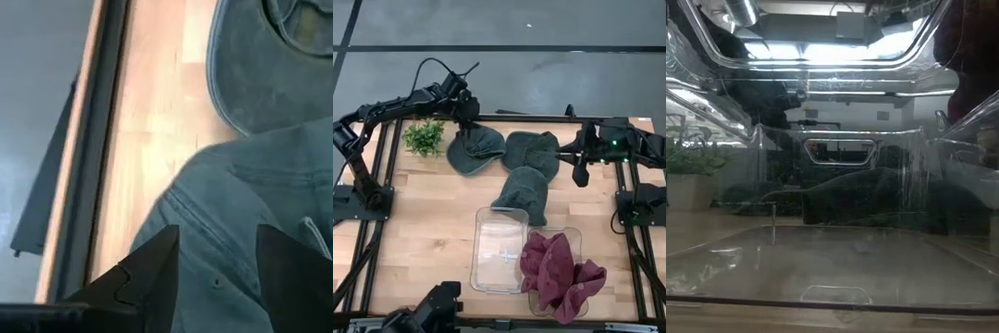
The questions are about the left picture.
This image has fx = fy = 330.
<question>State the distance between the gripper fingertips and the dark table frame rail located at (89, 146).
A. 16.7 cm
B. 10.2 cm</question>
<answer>A.</answer>
